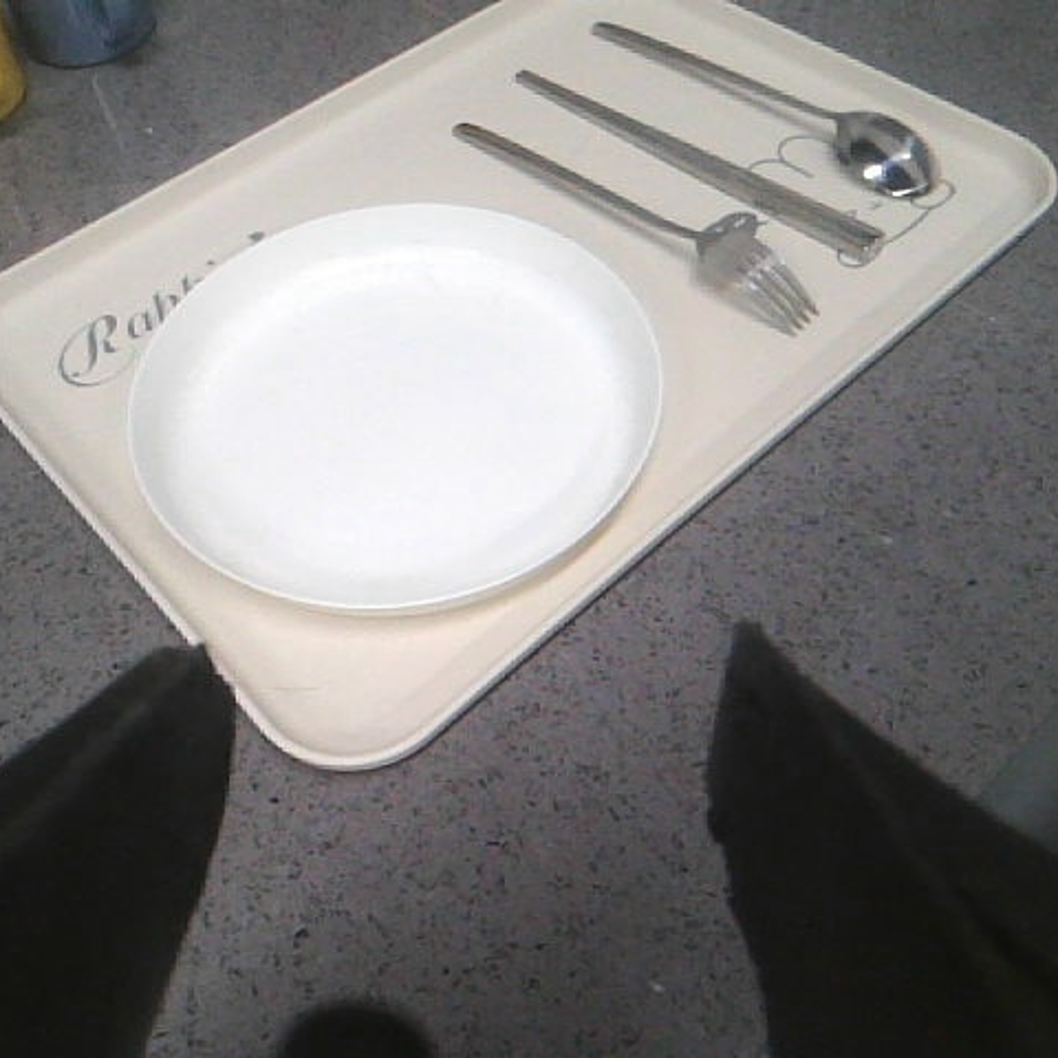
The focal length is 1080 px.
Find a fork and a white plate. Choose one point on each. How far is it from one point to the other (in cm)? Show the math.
Fork: pixel (741, 265), depth ≈ 41.4 cm
White plate: pixel (397, 406), depth ≈ 38.6 cm
Offset across the image ≈ 14.1 cm
Depth offset = 41.4 - 38.6 = 2.8 cm
Straight-line distance = √(offset across the image² + depth offset²) = √(14.1² + 2.8²) = 14.4 cm
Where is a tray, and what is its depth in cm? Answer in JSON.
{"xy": [349, 693], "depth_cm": 32.3}
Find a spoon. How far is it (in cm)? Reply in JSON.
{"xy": [882, 153], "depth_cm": 44.6}
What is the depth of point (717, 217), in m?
0.442
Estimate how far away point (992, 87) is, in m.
0.483
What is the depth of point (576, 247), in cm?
40.4
